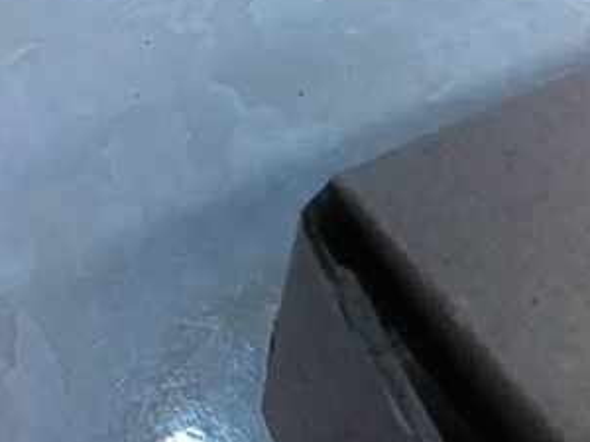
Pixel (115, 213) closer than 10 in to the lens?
Yes.

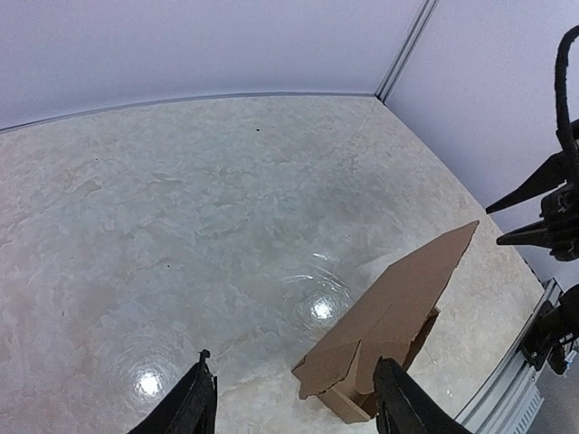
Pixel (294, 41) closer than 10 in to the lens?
No.

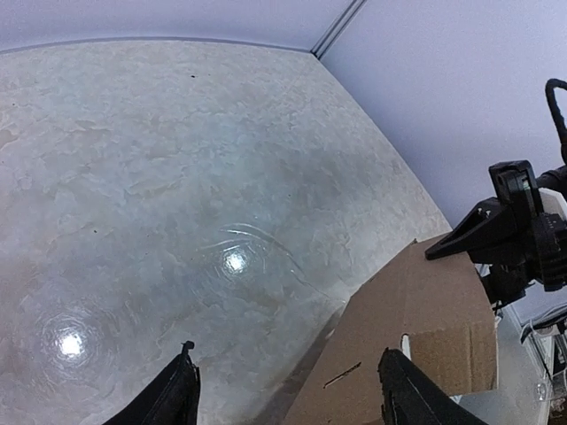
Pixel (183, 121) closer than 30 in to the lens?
Yes.

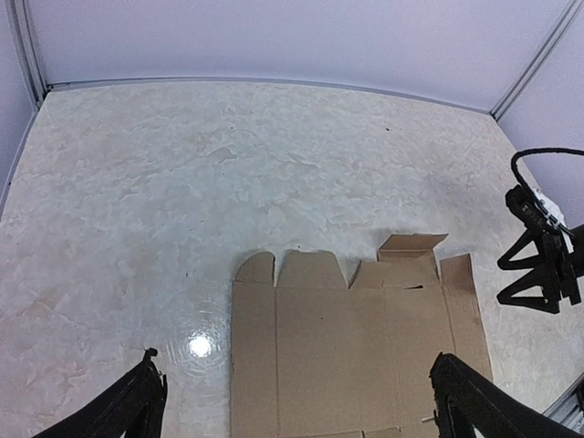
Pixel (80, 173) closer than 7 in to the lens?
No.

